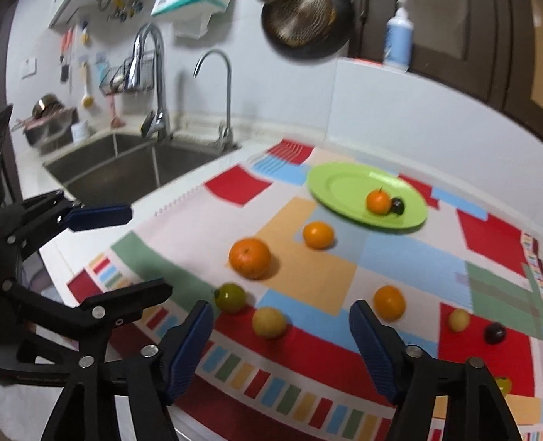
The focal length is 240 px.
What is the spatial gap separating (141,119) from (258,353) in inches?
39.20

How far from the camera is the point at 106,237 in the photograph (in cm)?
26.6

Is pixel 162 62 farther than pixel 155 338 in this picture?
Yes

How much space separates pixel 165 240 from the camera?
27.2cm

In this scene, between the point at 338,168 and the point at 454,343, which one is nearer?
the point at 454,343

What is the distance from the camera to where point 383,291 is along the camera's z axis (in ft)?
0.648

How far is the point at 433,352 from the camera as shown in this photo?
162 millimetres

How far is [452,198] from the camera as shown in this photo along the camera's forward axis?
1.355ft

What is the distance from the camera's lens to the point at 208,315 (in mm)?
104

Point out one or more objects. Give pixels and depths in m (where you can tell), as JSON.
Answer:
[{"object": "dark plum", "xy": [495, 333]}, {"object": "dark fruit", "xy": [398, 205], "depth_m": 0.334}, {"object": "green plate", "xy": [339, 188], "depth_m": 0.399}]

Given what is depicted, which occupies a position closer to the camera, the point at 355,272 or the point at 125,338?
the point at 125,338

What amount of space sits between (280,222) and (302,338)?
16.7cm

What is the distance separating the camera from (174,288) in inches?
8.47

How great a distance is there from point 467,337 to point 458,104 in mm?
441

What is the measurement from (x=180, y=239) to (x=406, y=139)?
18.97 inches

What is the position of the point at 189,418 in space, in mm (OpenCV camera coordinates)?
(-61, 138, 117)

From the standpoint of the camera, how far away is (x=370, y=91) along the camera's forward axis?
428 mm

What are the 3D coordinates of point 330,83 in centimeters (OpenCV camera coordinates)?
(12.8, -31.2, 46.4)
